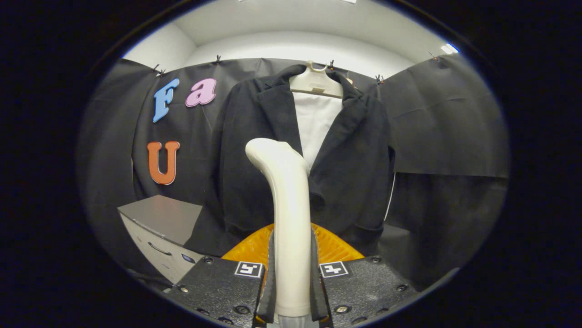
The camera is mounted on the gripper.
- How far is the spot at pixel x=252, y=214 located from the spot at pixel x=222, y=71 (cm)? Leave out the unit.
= 93.4
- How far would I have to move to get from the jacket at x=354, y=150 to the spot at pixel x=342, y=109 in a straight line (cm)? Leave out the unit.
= 10.0
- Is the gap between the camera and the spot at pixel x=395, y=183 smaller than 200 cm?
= Yes
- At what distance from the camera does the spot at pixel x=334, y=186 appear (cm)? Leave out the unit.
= 25.3
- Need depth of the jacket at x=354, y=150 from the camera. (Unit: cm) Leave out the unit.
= 26.8
